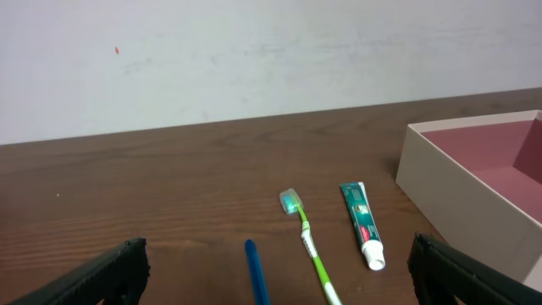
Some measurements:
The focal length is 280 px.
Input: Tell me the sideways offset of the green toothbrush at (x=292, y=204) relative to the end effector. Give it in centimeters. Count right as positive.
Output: +2.5
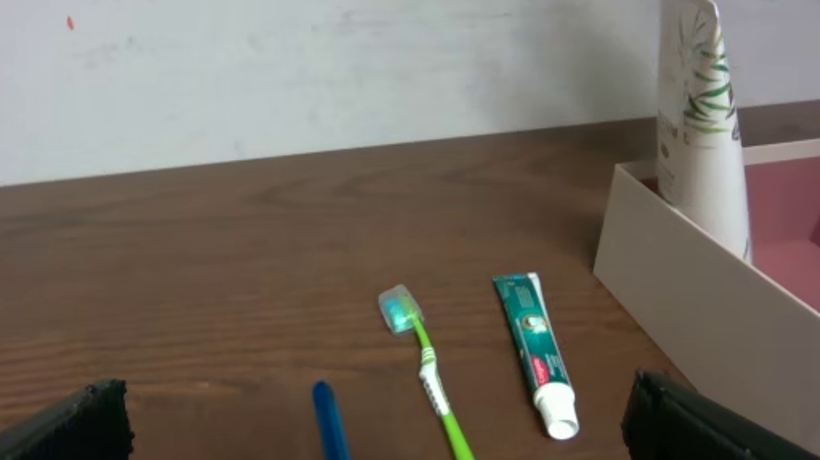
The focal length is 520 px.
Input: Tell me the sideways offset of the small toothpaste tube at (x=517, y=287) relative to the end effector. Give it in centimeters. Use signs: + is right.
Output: +10.6
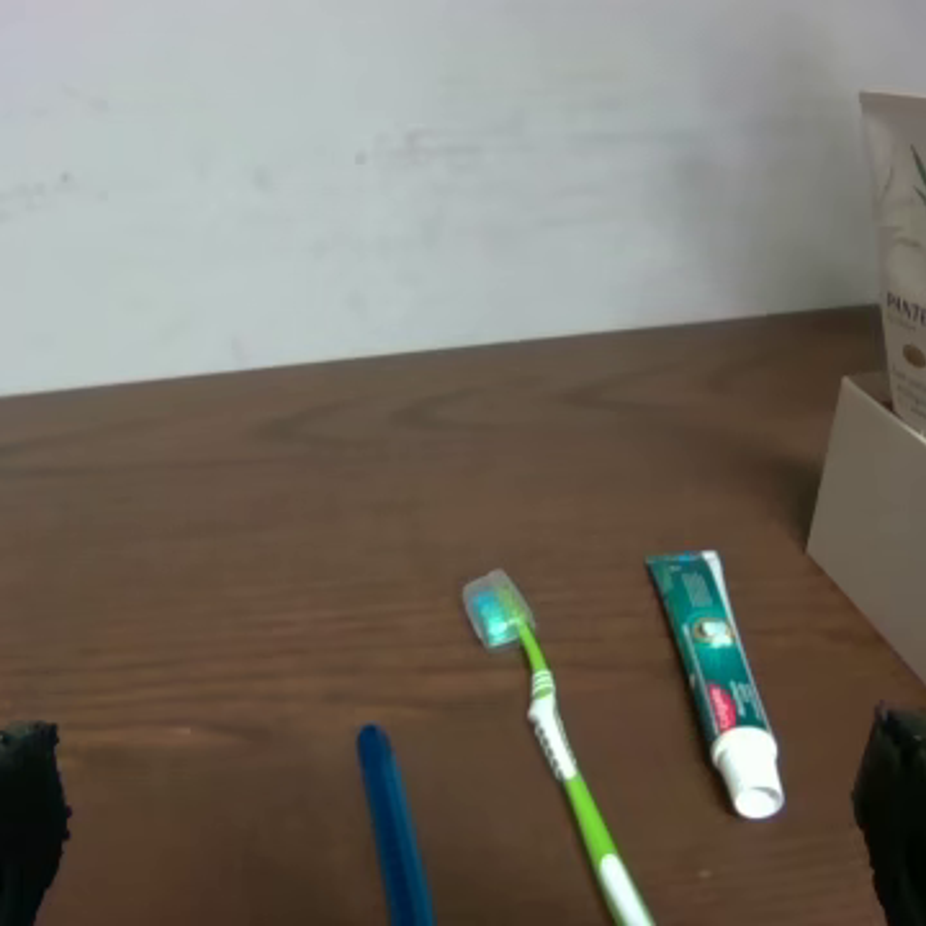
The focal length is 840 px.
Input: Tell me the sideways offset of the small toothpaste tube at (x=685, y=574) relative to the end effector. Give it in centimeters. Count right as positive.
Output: +10.6
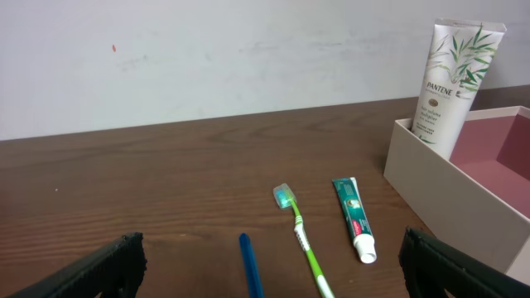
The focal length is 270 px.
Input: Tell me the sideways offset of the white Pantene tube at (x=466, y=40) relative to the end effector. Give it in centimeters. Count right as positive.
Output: +19.4
